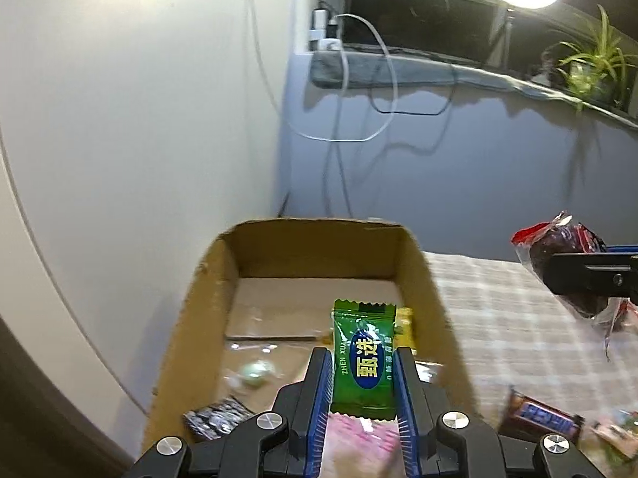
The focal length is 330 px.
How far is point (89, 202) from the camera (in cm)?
13.9
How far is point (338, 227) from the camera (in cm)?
29.6
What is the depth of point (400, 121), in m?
0.656
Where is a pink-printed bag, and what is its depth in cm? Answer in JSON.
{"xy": [363, 443], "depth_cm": 16.1}
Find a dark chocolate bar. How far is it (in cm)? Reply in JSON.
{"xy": [539, 418], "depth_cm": 19.7}
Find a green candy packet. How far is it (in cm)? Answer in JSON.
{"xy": [363, 356], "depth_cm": 11.8}
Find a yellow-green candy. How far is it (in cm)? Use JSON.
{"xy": [629, 432], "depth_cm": 18.5}
